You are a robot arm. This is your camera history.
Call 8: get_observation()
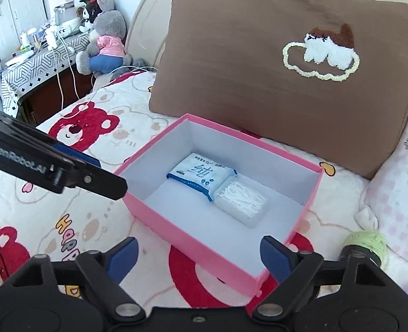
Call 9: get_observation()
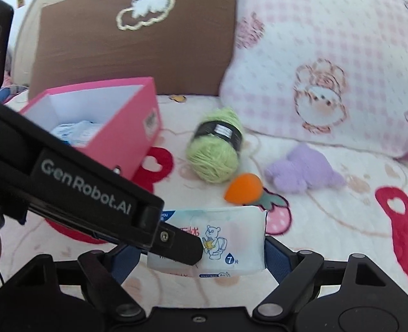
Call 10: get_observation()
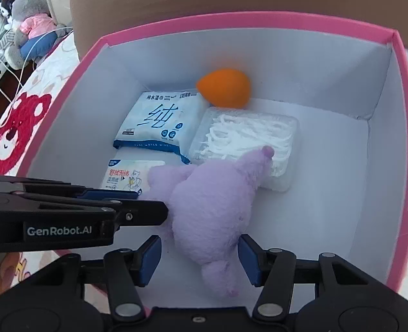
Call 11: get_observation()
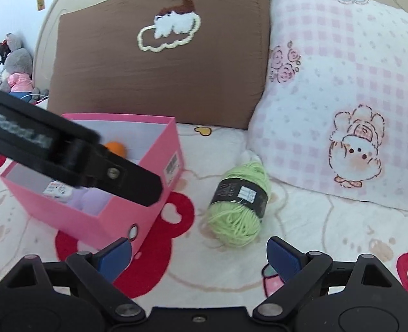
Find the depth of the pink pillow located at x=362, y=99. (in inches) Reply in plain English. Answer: Depth: 12.6 inches.
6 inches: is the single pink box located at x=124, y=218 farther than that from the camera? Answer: Yes
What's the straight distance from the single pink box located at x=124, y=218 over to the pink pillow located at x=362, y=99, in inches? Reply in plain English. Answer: ~15.7 inches
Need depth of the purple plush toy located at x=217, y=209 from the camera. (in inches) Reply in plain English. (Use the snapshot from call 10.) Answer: 5.4 inches.
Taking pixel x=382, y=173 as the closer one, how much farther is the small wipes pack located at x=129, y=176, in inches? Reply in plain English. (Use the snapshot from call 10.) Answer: Roughly 4.6 inches farther from the camera.
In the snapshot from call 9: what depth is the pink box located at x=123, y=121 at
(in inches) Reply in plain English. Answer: Its depth is about 12.7 inches.
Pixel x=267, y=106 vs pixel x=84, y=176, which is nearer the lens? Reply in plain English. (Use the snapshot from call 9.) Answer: Pixel x=84, y=176 is closer.
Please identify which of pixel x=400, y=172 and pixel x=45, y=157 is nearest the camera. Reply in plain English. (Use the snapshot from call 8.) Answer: Looks like pixel x=45, y=157.
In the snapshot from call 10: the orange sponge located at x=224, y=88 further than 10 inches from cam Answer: No
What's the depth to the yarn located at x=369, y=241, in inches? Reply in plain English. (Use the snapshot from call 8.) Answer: 11.2 inches or so.
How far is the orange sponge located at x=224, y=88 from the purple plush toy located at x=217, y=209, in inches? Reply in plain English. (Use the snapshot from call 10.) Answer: Around 4.9 inches, point to point.
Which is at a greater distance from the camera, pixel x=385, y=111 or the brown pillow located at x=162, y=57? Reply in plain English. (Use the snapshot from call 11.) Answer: The brown pillow located at x=162, y=57 is the farther one.
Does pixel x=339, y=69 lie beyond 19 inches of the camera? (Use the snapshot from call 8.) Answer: No
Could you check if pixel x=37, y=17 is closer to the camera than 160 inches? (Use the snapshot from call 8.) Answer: Yes
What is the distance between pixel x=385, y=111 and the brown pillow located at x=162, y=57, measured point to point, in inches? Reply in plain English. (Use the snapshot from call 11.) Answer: My estimate is 16.9 inches.
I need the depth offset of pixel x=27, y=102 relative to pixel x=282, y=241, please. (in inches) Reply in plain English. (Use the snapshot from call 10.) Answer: 11.0 inches more distance.
